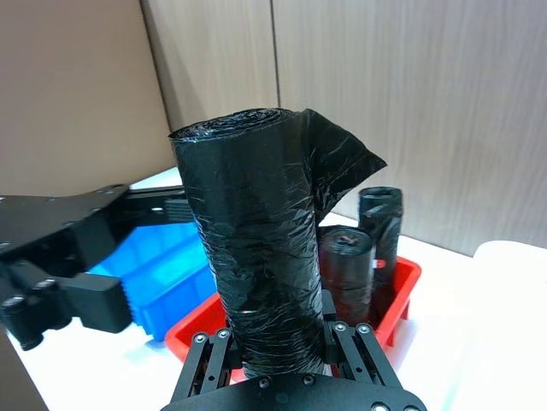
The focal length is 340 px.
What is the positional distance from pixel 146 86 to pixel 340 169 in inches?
32.52

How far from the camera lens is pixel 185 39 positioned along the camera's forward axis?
0.73 metres

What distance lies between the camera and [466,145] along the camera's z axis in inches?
17.55

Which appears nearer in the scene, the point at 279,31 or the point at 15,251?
the point at 15,251

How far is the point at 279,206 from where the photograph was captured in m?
0.10

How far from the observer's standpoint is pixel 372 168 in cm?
11.5

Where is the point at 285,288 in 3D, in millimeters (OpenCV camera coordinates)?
(4, 28, 114)

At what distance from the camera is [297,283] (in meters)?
0.12

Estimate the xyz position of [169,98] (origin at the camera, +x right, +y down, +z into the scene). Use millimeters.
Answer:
(-261, -275, 856)

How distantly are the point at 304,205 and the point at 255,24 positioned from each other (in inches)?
22.99

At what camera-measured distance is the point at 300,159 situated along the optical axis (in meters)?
0.10

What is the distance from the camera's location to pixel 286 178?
9.9 cm

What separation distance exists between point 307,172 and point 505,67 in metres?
0.41

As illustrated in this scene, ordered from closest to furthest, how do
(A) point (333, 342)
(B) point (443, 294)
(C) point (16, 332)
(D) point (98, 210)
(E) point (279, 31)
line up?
(C) point (16, 332) < (A) point (333, 342) < (D) point (98, 210) < (B) point (443, 294) < (E) point (279, 31)

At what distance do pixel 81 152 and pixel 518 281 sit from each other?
0.81m

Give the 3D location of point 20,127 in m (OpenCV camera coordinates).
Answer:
(-0.485, -0.152, 0.642)

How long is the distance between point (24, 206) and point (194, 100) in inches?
26.38

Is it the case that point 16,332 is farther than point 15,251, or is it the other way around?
point 15,251

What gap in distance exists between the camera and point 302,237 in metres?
0.11

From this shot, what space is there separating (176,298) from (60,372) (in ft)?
0.50

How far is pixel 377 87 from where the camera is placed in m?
0.50

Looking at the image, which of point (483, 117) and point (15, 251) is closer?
point (15, 251)

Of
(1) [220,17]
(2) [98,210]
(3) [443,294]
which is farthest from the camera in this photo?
(1) [220,17]
